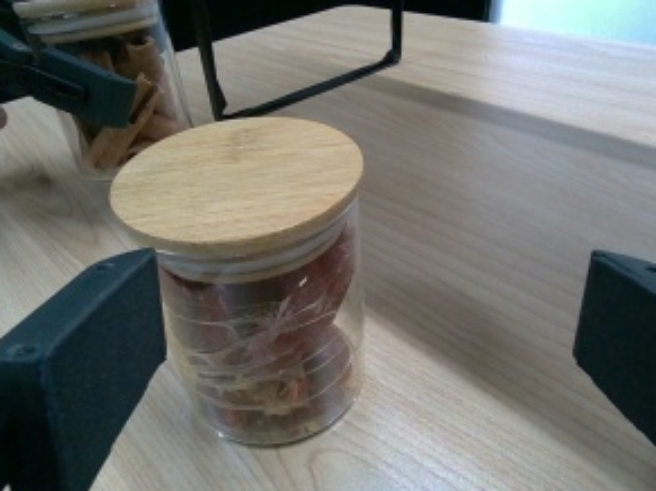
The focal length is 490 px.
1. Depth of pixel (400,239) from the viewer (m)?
About 0.241 metres from the camera.
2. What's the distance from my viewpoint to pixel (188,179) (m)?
The depth is 0.129 metres.
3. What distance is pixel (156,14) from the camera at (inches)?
9.4 inches from the camera.
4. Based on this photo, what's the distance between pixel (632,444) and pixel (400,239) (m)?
~0.126 metres
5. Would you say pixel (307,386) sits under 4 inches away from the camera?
no
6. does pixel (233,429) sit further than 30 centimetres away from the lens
no
